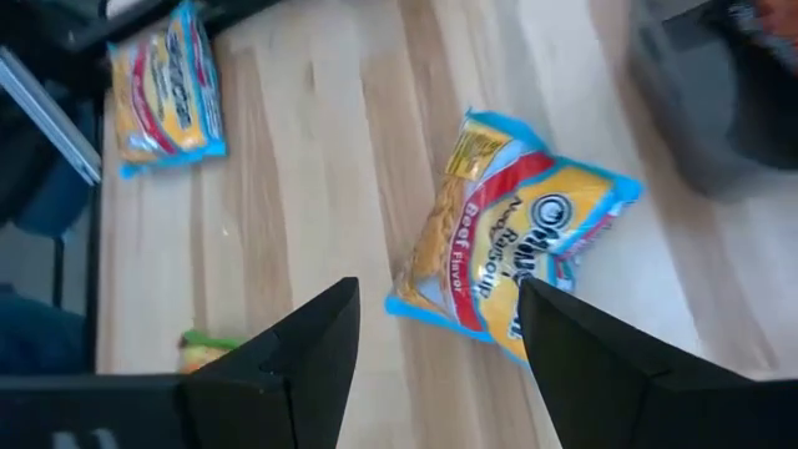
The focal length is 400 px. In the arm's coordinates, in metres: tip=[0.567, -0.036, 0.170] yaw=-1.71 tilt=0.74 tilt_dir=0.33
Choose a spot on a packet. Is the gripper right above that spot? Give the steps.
Packet: at (511, 267)
Going straight down, the gripper lands at: (520, 324)
Error right in the picture ~ 0.003 m
Error up in the picture ~ 0.028 m
Picture right, in the arm's axes = (cos(yaw), sin(yaw)) = (cos(-1.71), sin(-1.71)) = (-0.139, -0.990)
Picture up, in the arm's axes = (-sin(yaw), cos(yaw)) = (0.990, -0.139)
Move = error right * picture right + error up * picture up = 0.003 * (-0.139, -0.990) + 0.028 * (0.990, -0.139) = (0.027, -0.007) m
Goal = tip + move = (0.567, -0.036) + (0.027, -0.007) = (0.594, -0.043) m
Distance to move = sqrt(0.027**2 + (-0.007)**2) = 0.028 m
Lined up (within 0.02 m)? 0.028 >= 0.02, so no
